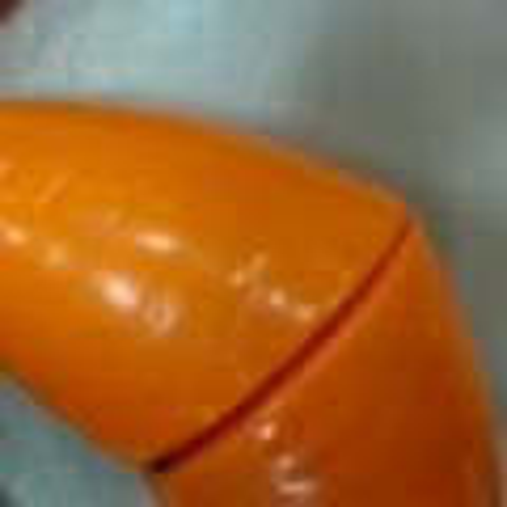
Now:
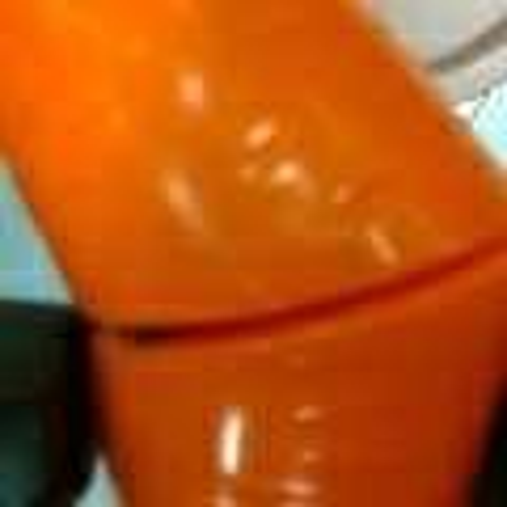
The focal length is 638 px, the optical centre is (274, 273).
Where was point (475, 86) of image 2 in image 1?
out of view
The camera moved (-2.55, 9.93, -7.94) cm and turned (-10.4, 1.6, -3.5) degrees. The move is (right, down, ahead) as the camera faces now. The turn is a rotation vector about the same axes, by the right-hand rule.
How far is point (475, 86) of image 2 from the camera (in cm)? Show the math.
Match in image 1: out of view, so can't triangulate
Depth ≈ 18.0 cm
